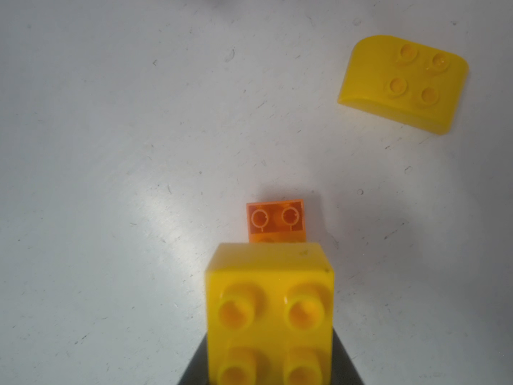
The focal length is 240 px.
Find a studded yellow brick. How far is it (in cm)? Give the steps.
Location: (405, 79)
Edge pixels: (349, 64), (459, 98)
Apparent span = √((459 − 349)² + (98 − 64)²) = 115 px
Real span ≈ 5.9 cm
Distance from the camera = focal length × real span ÷ apparent span = 240 × 5.9 ÷ 115 = 12.3 cm
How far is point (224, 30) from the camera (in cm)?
14.9
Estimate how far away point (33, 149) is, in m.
0.164
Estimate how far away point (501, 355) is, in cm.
13.4
